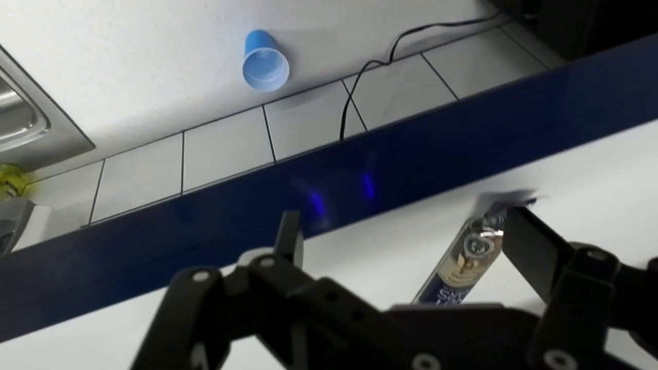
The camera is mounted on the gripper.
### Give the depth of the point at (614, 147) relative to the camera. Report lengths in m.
0.240 m

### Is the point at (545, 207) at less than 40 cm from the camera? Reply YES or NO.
YES

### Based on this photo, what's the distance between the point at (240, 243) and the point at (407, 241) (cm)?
11.2 cm

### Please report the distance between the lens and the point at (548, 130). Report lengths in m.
0.241 m

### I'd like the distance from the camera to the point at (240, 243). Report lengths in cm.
23.7 cm

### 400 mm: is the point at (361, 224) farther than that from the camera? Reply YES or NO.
NO

